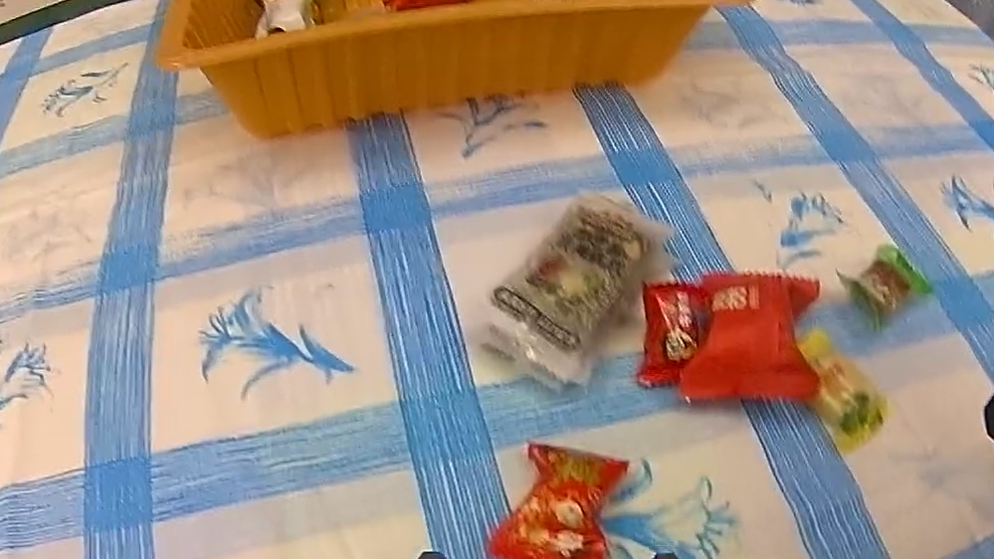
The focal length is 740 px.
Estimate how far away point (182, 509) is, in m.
0.23
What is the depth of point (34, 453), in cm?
23.1
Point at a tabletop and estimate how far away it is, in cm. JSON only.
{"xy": [71, 316], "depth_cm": 26.6}
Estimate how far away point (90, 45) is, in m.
0.39
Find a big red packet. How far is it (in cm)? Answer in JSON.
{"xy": [742, 338], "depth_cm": 24.8}
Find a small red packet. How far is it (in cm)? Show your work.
Position in the image: (669, 334)
Opposite edges: (671, 385), (678, 280)
Span in the image = √((678 − 671)² + (385 − 280)²) = 105 px
Real span ≈ 3.8 cm
Distance = focal length × real span / span in the image = 740 × 3.8 / 105 = 26.8 cm
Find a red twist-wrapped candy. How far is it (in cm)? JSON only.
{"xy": [559, 513], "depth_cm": 21.9}
